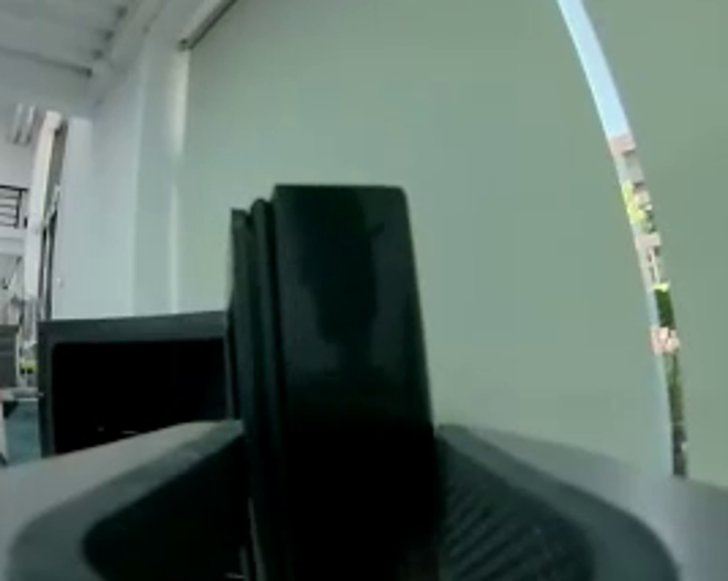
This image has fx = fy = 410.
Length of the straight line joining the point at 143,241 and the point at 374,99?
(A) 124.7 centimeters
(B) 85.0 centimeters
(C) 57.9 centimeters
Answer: A
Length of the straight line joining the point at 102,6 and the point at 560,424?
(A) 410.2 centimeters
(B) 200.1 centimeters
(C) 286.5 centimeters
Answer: C
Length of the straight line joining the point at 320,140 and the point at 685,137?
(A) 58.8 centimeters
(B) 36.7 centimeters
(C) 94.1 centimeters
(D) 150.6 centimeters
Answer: C
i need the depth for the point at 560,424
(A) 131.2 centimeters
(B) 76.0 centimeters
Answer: B
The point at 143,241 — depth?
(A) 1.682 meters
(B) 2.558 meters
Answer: A
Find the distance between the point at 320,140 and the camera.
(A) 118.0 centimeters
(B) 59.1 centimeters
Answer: A
